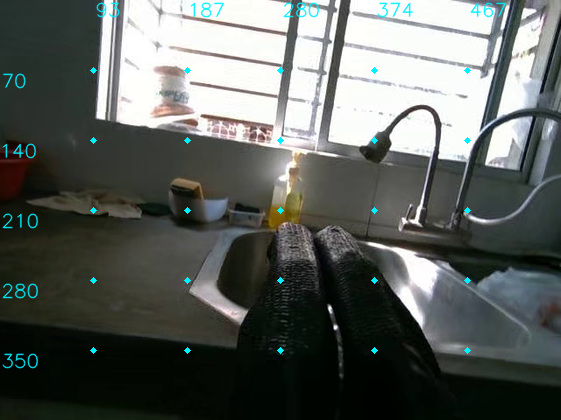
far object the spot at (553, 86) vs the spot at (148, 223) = The spot at (553, 86).
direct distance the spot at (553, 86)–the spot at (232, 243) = 85.1 cm.
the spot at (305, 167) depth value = 84.1 cm.
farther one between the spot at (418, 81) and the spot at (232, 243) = The spot at (418, 81).
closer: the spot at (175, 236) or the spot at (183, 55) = The spot at (175, 236).
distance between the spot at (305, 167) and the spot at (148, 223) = 37.2 cm.
